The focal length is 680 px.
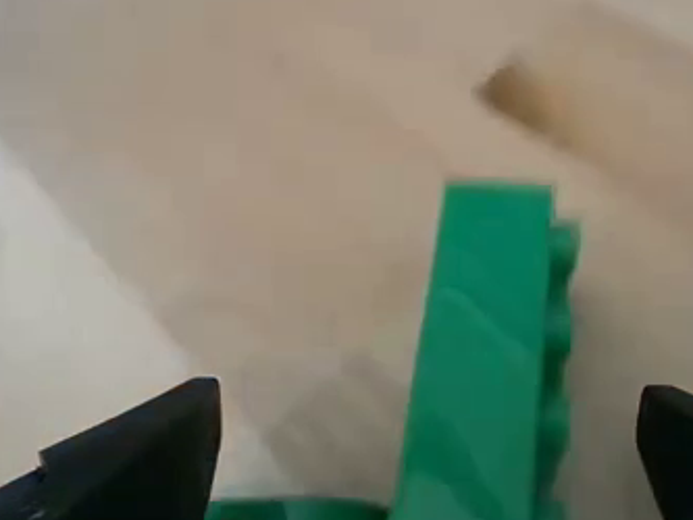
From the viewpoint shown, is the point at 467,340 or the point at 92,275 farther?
the point at 92,275

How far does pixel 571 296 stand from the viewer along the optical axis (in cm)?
13.7

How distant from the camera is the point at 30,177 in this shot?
187 millimetres

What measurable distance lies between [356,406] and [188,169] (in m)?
0.081

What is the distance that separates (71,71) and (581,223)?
15.5cm

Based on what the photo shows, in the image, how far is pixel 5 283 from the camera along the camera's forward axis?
16.8 cm

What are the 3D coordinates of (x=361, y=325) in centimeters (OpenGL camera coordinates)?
(0.3, -1.4, -14.3)

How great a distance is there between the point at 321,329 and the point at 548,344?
0.054m

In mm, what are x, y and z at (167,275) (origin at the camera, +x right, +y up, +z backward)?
(-42, -4, -160)

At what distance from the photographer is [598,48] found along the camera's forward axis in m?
0.174

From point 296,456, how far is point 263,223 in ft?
0.191

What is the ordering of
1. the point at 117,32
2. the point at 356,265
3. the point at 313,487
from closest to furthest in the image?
the point at 313,487 → the point at 356,265 → the point at 117,32

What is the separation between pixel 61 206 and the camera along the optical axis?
17.9cm

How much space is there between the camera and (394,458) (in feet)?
0.413

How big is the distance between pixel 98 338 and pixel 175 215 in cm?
3.5

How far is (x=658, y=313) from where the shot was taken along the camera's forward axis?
0.431 ft

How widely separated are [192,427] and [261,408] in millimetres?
45

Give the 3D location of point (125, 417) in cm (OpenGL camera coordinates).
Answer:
(-3.0, -2.1, -9.1)

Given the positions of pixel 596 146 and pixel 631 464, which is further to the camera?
pixel 596 146

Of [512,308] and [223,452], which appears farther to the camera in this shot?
[223,452]

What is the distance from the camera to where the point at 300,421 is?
0.134 metres

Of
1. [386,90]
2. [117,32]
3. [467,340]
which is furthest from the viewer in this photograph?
[117,32]

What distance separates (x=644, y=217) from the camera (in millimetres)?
144
